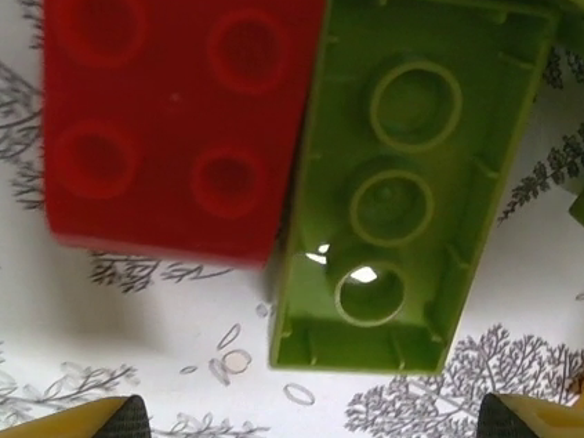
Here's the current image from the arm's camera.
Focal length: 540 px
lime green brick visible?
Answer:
Yes.
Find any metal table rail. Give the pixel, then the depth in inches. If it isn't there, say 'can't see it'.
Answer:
can't see it
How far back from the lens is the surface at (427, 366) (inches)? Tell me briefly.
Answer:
That's 3.9 inches.
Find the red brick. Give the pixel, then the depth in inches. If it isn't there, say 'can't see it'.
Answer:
(174, 98), 2.6 inches
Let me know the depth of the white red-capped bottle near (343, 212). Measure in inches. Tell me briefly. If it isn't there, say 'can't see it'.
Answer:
can't see it
